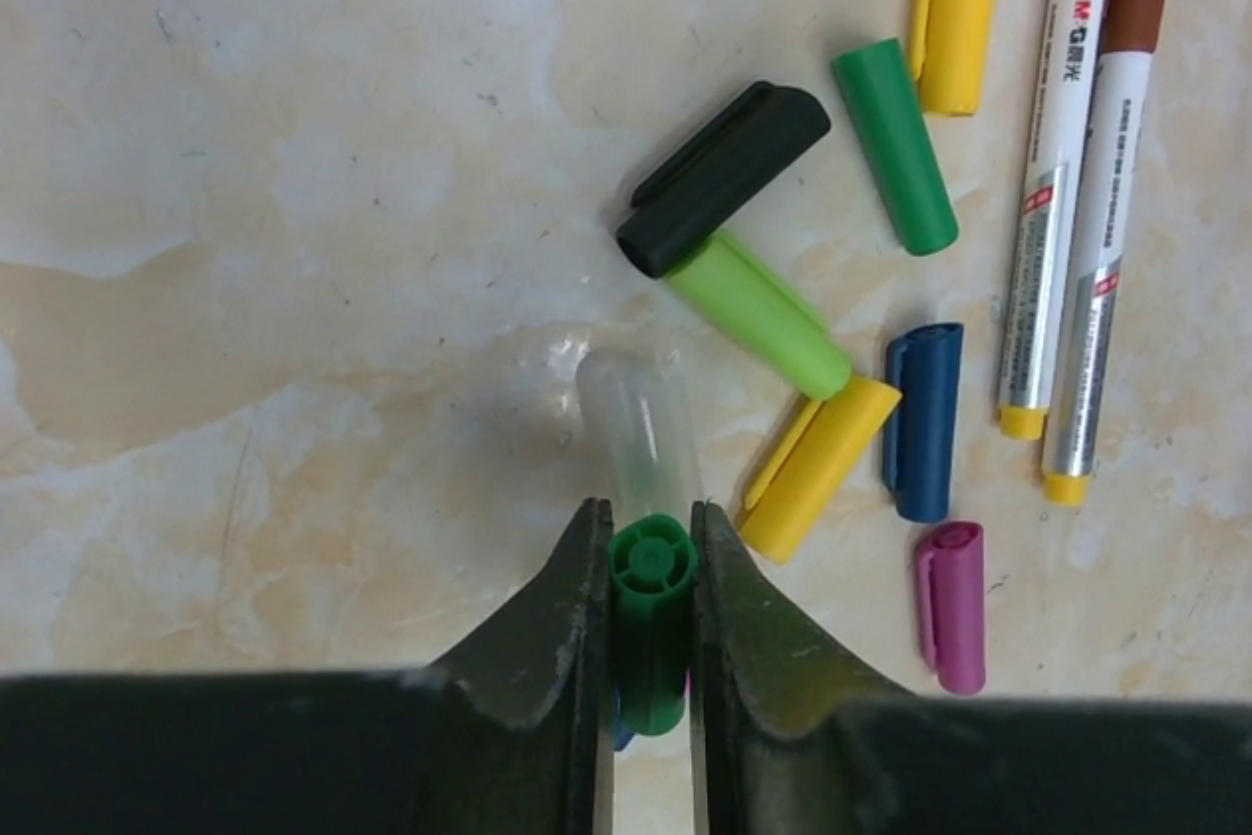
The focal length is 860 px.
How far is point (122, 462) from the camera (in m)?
0.12
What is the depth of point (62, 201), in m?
0.11
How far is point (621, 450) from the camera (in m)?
0.16
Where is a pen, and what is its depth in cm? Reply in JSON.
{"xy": [1052, 167], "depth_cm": 17.7}
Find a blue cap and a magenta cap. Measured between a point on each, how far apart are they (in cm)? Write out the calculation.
Blue cap: pixel (923, 352), depth ≈ 17.2 cm
Magenta cap: pixel (952, 545), depth ≈ 19.1 cm
Gap across the image ≈ 4.4 cm
Depth gap = 19.1 - 17.2 = 1.9 cm
Total distance = √(gap across the image² + depth gap²) = √(4.4² + 1.9²) = 4.8 cm
